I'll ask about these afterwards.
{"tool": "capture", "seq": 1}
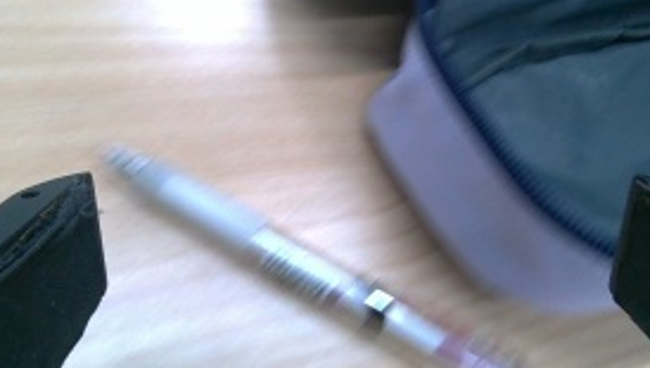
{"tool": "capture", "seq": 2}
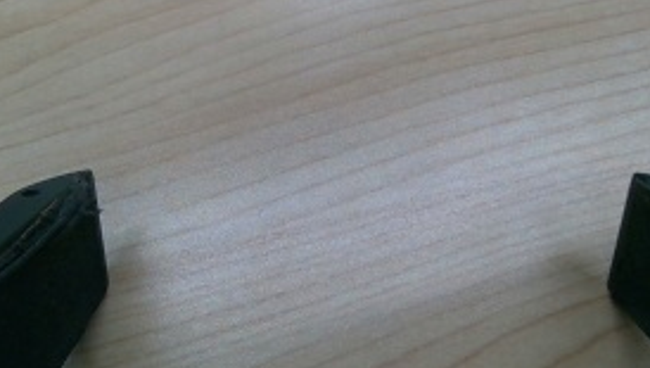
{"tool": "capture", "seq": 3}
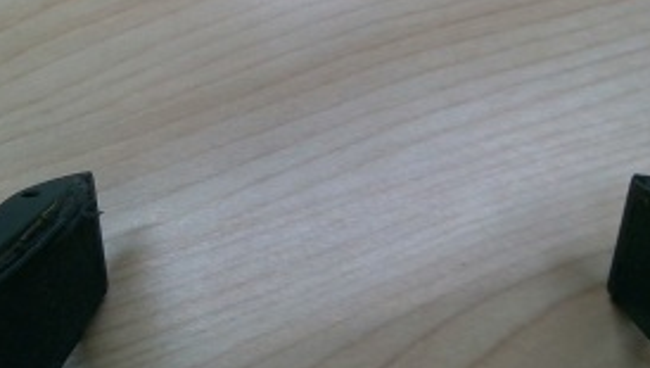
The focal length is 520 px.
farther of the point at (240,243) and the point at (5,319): point at (240,243)
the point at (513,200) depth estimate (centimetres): 10.2
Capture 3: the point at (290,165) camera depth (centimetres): 10.4
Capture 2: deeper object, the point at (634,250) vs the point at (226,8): point at (226,8)
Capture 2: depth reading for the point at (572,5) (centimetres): 12.3
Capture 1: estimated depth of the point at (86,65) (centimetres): 17.0
